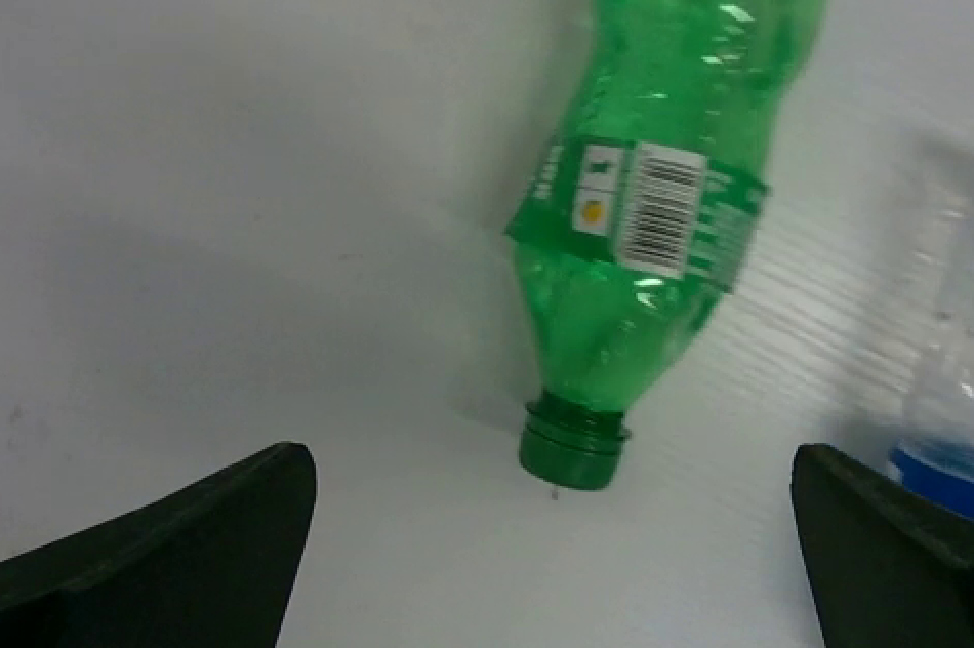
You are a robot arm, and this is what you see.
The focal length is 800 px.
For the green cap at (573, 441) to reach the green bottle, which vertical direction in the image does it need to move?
up
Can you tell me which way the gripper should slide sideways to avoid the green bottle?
left
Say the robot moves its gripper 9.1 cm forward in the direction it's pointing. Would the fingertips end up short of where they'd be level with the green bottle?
nope
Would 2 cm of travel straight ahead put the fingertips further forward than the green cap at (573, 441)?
nope
